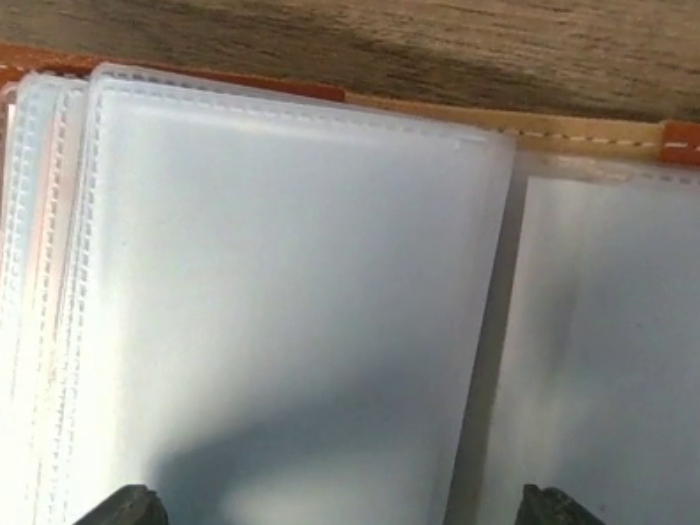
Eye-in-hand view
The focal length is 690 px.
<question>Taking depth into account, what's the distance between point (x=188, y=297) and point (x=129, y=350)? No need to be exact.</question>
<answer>around 1 centimetre</answer>
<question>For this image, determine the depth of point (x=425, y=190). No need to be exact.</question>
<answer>around 8 centimetres</answer>
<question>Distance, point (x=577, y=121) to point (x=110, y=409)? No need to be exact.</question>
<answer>around 7 centimetres</answer>
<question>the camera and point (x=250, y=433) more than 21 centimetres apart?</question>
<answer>no</answer>
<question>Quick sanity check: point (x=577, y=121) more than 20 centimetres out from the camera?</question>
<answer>no</answer>
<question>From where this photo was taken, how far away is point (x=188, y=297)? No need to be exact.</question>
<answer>around 9 centimetres</answer>
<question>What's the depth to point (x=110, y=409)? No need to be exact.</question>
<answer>around 9 centimetres</answer>
